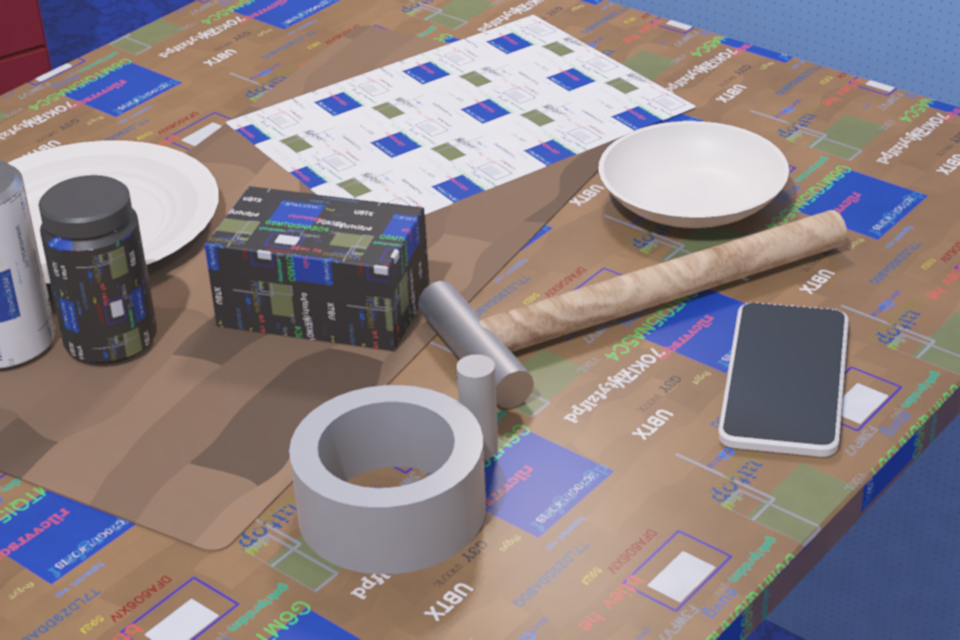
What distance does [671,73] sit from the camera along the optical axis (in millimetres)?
1447

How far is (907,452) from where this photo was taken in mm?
1069

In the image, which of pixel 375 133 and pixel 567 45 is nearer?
pixel 375 133

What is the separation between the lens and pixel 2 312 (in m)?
1.121

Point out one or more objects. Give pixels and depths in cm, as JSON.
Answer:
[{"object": "jar", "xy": [97, 268], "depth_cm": 110.2}]

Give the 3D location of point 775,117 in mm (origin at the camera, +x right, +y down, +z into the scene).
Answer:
(225, -154, 1381)

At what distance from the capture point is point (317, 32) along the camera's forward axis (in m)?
1.532

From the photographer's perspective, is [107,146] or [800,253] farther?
[107,146]

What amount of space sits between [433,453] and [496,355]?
0.283ft

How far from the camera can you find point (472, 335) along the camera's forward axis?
111.5 cm

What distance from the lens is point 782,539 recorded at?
993 mm

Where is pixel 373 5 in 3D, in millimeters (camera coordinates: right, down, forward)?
(-92, -273, 1572)

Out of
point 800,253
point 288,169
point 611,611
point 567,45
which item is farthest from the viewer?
point 567,45

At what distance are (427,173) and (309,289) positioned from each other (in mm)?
221

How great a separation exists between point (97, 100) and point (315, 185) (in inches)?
9.33

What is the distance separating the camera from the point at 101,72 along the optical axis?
58.53 inches

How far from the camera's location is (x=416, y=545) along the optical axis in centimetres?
97.4

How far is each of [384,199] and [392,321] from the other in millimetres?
189
